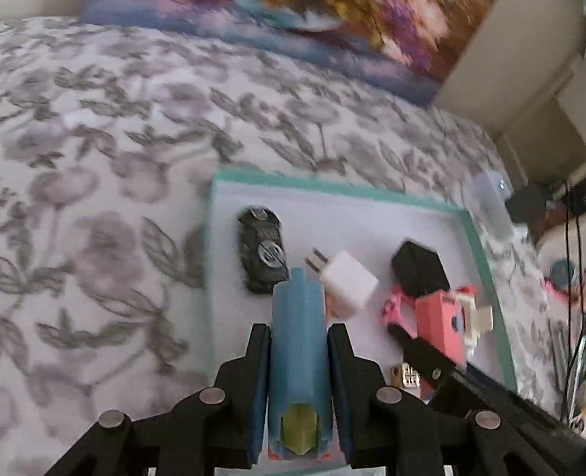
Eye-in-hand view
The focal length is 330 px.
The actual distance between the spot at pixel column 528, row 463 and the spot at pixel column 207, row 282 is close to 21 centimeters.
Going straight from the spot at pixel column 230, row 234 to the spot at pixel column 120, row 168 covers 12 centimeters.
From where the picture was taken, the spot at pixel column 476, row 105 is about 57 centimeters away.
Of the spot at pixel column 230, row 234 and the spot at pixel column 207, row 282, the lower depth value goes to the spot at pixel column 207, row 282.
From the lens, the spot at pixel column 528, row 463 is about 5 centimeters away.
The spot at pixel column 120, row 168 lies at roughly 26 centimeters from the camera.
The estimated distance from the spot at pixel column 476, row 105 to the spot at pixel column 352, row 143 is 40 centimeters.
